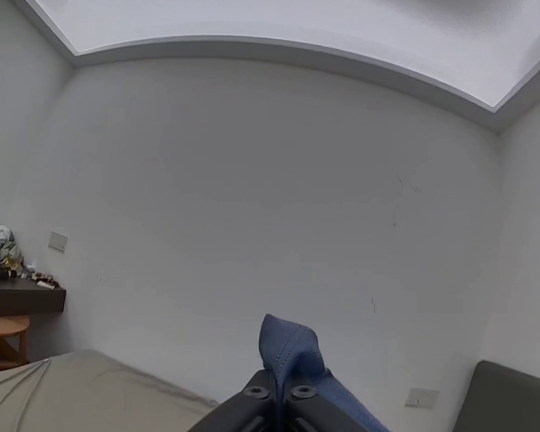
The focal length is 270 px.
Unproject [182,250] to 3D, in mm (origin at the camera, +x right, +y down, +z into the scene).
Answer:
(-422, 159, 1231)

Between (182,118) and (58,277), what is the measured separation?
1.204 meters

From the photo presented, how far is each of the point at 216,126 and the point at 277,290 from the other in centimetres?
91.3

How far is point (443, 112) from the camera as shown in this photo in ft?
4.342

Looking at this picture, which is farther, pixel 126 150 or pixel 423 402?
pixel 126 150

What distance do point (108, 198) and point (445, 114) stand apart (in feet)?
6.636

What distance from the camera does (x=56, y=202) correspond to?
1.401m

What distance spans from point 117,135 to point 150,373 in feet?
4.553

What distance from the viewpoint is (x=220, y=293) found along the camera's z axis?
1.163 metres

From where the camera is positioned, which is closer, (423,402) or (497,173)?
(423,402)

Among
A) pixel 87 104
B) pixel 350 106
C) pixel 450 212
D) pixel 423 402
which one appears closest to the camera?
pixel 423 402

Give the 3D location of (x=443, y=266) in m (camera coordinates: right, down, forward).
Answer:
(0.845, 0.224, 1.100)

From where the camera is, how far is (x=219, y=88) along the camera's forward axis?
146.8 centimetres

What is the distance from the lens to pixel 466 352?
96.6cm

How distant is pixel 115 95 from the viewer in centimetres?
156.7

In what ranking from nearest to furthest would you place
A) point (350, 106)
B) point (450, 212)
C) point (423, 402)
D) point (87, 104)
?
point (423, 402) < point (450, 212) < point (350, 106) < point (87, 104)

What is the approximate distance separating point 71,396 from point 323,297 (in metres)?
1.148

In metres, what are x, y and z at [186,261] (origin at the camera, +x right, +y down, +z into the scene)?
(-0.398, 0.207, 1.217)

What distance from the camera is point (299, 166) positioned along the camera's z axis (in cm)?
129.1

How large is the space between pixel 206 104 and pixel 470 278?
5.601ft

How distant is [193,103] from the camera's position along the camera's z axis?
4.781ft

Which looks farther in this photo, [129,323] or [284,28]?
[284,28]

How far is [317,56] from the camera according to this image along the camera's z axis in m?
1.359
